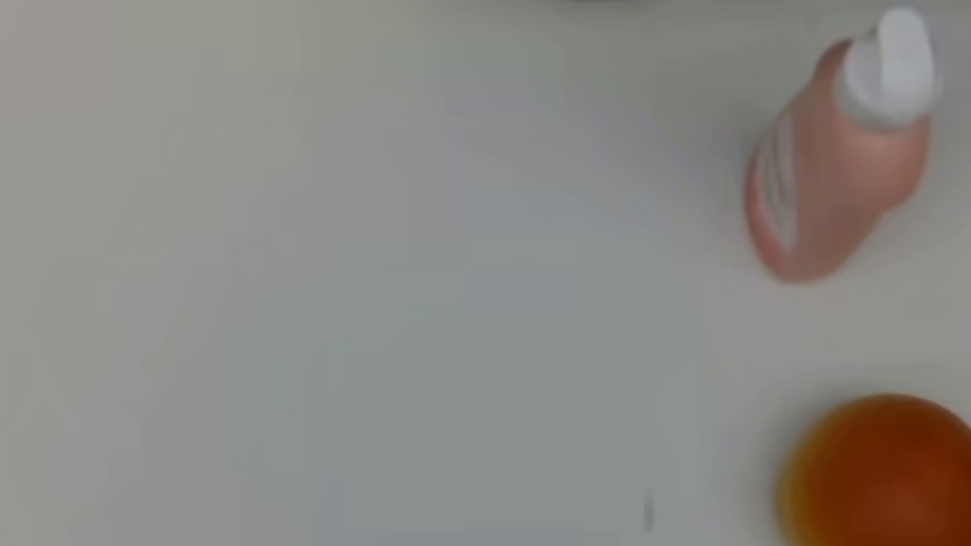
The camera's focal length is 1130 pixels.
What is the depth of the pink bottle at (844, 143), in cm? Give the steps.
Real span ~ 4.9 cm
Opposite edges: (791, 101), (910, 194)
Span in the image = sqrt((910 - 791)**2 + (194 - 101)**2) = 151 px
Distance = focal length * real span / span in the image = 1130 * 4.9 / 151 = 36.7 cm
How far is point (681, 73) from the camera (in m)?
0.445
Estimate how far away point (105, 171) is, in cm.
45.1
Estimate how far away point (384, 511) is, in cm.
42.5
